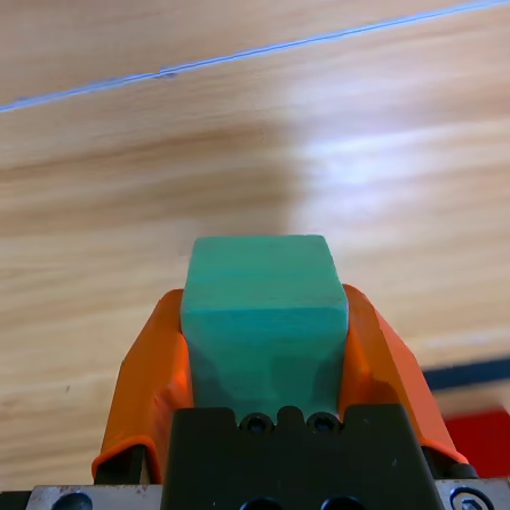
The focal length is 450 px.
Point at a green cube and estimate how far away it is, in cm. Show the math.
Location: (264, 307)
Edge pixels: (183, 330), (348, 325)
Span in pixels = √((348 − 183)² + (330 − 325)²) = 165 px
Actual span ≈ 4.0 cm
Distance = focal length × actual span / span in pixels = 450 × 4.0 / 165 = 10.9 cm
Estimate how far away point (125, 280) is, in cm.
19.6
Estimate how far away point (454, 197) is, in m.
0.18
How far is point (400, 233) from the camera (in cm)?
18.6
